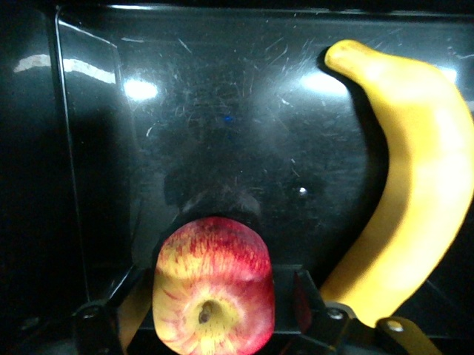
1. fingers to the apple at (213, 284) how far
About 43mm.
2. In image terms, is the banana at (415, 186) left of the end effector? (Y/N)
N.
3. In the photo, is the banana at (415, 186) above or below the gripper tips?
Above.
